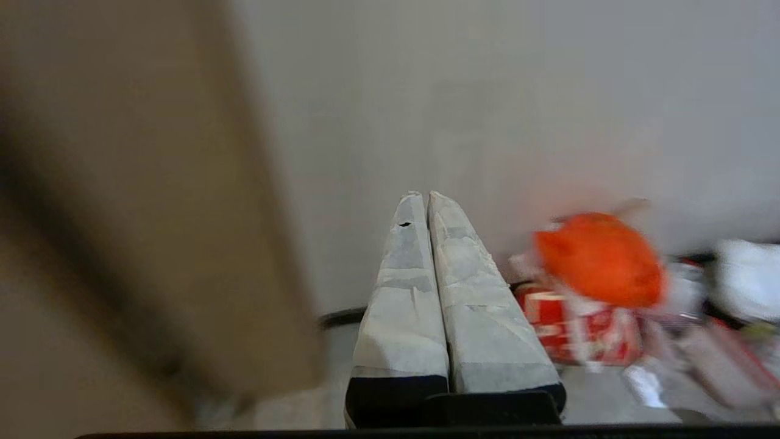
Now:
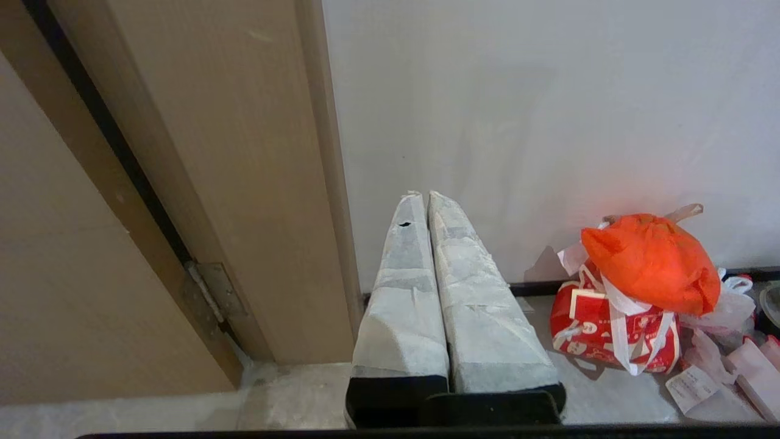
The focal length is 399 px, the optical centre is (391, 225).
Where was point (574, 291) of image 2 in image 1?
[528, 296]
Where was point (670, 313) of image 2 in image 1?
[622, 308]
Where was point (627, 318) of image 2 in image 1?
[584, 317]
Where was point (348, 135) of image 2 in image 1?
[288, 156]
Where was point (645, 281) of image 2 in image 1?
[597, 279]
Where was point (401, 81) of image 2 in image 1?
[337, 97]
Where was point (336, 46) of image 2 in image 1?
[263, 65]
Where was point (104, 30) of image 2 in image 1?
out of view
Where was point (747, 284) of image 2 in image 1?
[691, 270]
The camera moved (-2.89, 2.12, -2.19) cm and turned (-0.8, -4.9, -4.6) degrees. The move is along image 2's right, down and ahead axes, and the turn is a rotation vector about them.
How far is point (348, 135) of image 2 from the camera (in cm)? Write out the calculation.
In image 1: (288, 156)
Lens distortion: small
Without the rotation = (288, 156) rotated by (0.8, 4.9, 4.6) degrees = (329, 145)
Parallax in x = 329 - 348 = -19 px
Pixels from centre = 329 - 391 = -62 px
Depth = (focal length * move right - pixels from centre * move ahead) / parallax = (399 * (-2.89) - (-62) * (-2.19)) / (-19) = (-1153.11 - 135.78) / (-19) = -1288.89 / (-19) = 67.8 cm
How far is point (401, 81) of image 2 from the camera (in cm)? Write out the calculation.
In image 1: (337, 97)
Lens distortion: small
Without the rotation = (337, 97) rotated by (0.8, 4.9, 4.6) degrees = (382, 89)
Parallax in x = 382 - 401 = -19 px
Pixels from centre = 382 - 391 = -9 px
Depth = (focal length * move right - pixels from centre * move ahead) / parallax = (399 * (-2.89) - (-9) * (-2.19)) / (-19) = (-1153.11 - 19.71) / (-19) = -1172.82 / (-19) = 61.7 cm
